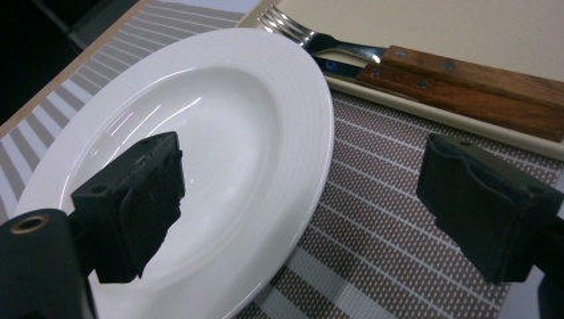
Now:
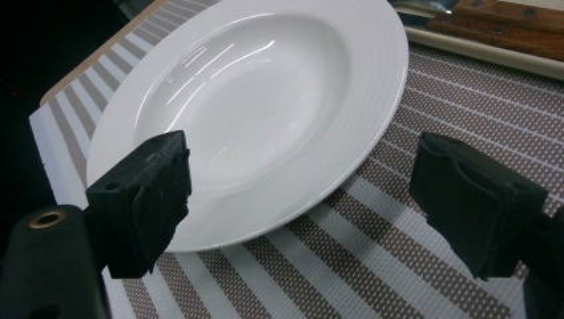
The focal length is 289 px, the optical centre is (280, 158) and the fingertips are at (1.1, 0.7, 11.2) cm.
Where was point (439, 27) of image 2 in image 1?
[368, 79]
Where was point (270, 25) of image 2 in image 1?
[196, 82]
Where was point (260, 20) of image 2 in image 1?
[186, 76]
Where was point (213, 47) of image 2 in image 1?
[141, 108]
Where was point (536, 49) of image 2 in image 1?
[457, 106]
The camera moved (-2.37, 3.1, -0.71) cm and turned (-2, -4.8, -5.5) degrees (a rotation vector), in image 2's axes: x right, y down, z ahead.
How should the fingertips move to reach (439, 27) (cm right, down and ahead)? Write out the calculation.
Match in image 1: (368, 79)
Lens distortion: small
Without the rotation = (368, 79) rotated by (2, 4.8, 5.5) degrees = (404, 76)
Disparity in y = 76 − 27 = 49 px
Pixels from centre = 76 − 158 = -82 px
Depth = (focal length × move down − pixels from centre × move ahead) ÷ disparity = (289 × 3.1 − (-82) × (-0.71)) ÷ 49 = (895.9 − 58.22) ÷ 49 = 837.68 ÷ 49 = 17.1 cm
Right of the camera ≈ 9.5 cm
Down from the camera ≈ -7.9 cm
Offset = (right, down, depth) − fingertips = (9.5, -7.9, 17.1) − (1.1, 0.7, 11.2) = (8.4, -8.6, 5.9) cm
Between the fingers? no
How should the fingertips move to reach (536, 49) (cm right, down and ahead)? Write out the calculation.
Match in image 1: (457, 106)
Lens distortion: small
Without the rotation = (457, 106) rotated by (2, 4.8, 5.5) degrees = (498, 112)
Disparity in y = 112 − 49 = 63 px
Pixels from centre = 112 − 158 = -46 px
Depth = (focal length × move down − pixels from centre × move ahead) ÷ disparity = (289 × 3.1 − (-46) × (-0.71)) ÷ 63 = (895.9 − 32.66) ÷ 63 = 863.24 ÷ 63 = 13.7 cm
Right of the camera ≈ 12.3 cm
Down from the camera ≈ -5.2 cm
Offset = (right, down, depth) − fingertips = (12.3, -5.2, 13.7) − (1.1, 0.7, 11.2) = (11.2, -5.9, 2.5) cm
Between the fingers? no
